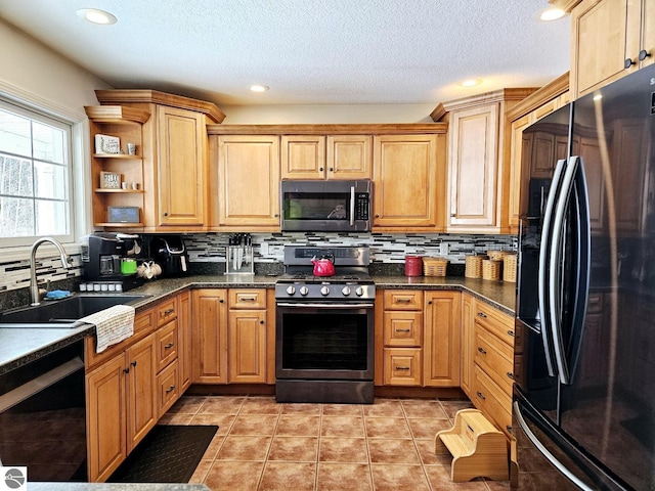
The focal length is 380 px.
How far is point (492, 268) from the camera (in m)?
3.160
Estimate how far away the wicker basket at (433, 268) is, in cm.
339.5
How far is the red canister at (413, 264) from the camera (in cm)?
341.8
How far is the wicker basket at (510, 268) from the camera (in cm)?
304.7
